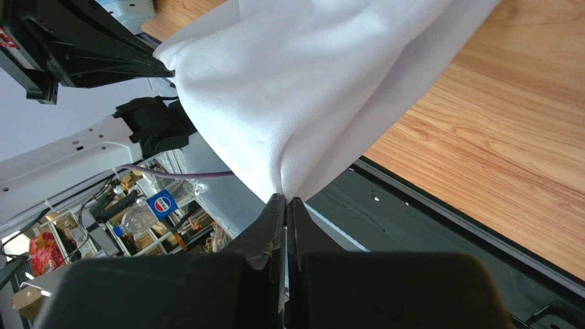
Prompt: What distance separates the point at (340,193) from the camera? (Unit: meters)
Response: About 0.38 meters.

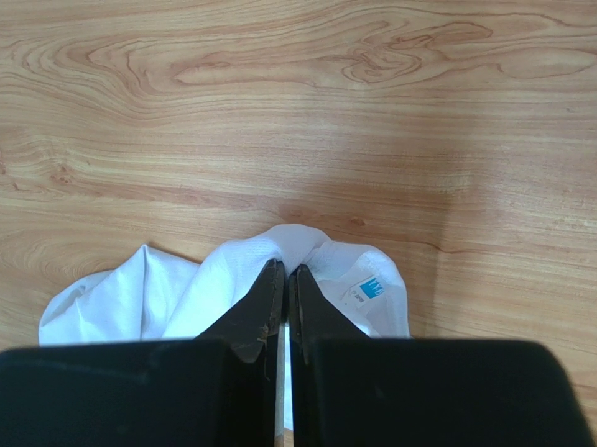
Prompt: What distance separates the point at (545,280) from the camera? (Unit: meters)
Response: About 0.24 meters.

